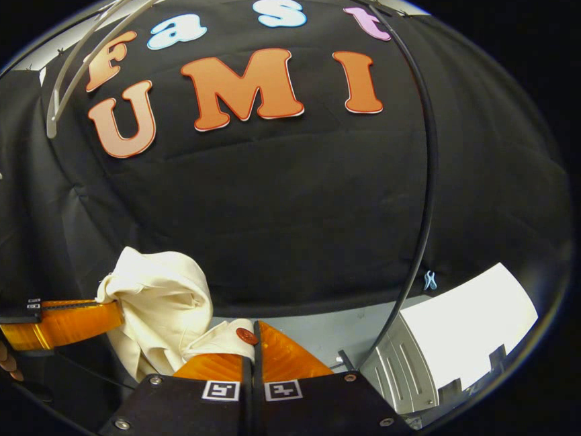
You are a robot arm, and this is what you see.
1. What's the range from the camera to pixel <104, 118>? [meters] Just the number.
0.479
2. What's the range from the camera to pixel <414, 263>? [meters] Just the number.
0.350
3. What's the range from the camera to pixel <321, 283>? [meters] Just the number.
0.839
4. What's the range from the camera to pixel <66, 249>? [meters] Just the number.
0.543
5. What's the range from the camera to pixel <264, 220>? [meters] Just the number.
0.706
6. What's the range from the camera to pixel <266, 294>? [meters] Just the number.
0.840
